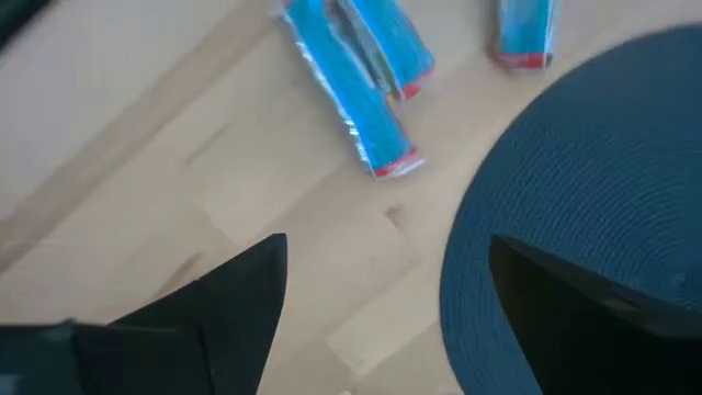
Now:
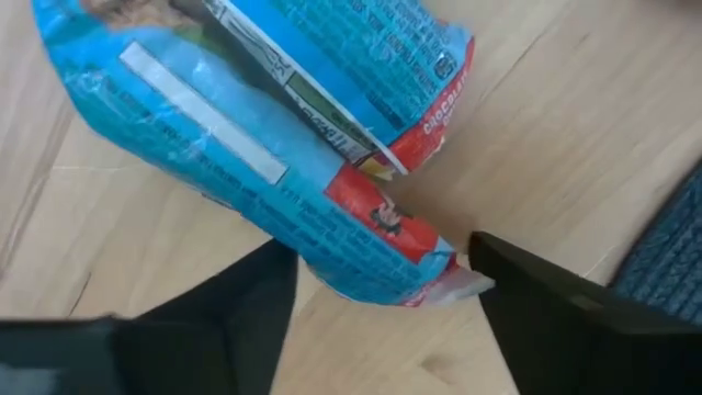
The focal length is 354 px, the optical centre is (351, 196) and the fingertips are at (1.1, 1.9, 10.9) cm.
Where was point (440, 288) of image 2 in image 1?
[402, 164]
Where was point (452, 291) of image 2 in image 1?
[406, 166]
